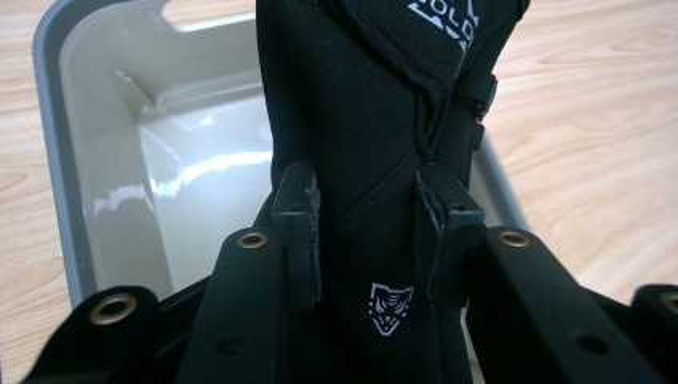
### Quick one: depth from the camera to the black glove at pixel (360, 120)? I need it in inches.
3.3in.

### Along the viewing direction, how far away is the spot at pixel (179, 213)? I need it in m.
0.228m.

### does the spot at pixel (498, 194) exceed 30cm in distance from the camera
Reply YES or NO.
NO.

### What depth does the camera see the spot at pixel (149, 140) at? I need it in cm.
23.7cm.

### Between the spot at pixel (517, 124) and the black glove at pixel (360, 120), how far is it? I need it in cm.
25.1cm.

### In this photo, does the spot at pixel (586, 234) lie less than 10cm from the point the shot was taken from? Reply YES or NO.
NO.

